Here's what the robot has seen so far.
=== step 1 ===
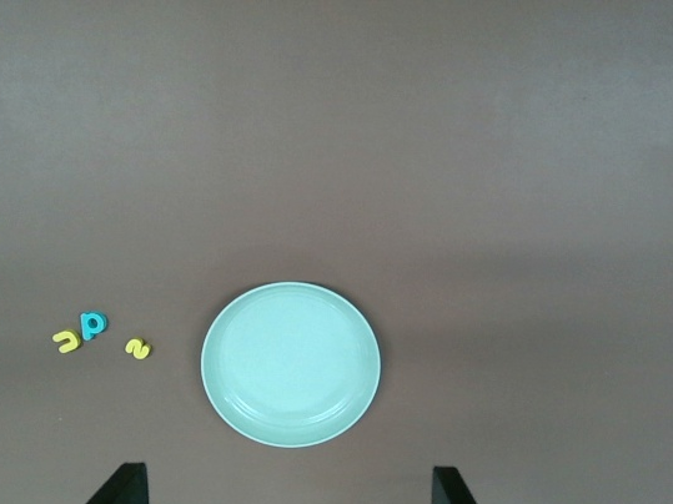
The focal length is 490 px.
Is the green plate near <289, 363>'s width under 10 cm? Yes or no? No
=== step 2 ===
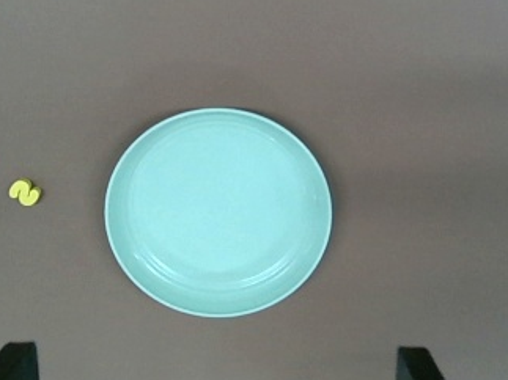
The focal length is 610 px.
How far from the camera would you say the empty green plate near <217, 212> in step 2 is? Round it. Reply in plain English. Approximately 56 cm.
